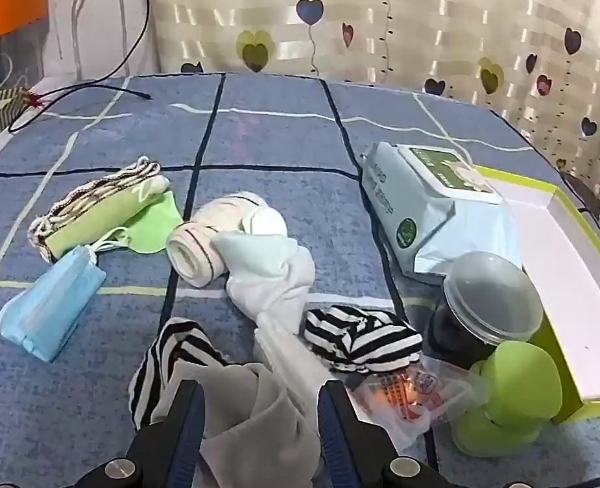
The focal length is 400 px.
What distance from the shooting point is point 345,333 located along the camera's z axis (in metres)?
0.21

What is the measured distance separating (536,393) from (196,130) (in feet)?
1.39

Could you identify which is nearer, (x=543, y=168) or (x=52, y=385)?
(x=52, y=385)

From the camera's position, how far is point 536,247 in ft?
1.21

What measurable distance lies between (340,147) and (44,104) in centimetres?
44.8

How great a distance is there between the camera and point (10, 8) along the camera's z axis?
429 mm

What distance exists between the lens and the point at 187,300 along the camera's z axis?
0.26 meters

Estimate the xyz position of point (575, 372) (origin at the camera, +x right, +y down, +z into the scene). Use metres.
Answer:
(0.226, 0.094, 0.254)

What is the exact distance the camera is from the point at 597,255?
13.74 inches

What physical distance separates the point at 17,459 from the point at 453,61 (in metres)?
0.85

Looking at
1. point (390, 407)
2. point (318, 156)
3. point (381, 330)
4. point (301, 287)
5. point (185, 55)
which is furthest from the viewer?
point (185, 55)

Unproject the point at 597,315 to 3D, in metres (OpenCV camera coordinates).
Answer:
(0.296, 0.058, 0.309)

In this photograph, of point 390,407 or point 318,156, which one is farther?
point 318,156

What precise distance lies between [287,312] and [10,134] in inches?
19.89

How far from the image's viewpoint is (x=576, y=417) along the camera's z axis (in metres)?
0.21

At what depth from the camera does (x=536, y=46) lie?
0.63 meters

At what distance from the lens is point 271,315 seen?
215 millimetres

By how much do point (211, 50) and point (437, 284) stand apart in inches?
21.43

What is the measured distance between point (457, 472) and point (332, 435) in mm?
152

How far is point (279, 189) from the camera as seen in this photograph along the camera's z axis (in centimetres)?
37.0

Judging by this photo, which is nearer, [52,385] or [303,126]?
[52,385]

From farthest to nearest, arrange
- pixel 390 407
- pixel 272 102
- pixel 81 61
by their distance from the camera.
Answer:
pixel 81 61
pixel 272 102
pixel 390 407

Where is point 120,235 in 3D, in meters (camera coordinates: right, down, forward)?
(-0.140, -0.009, 0.291)
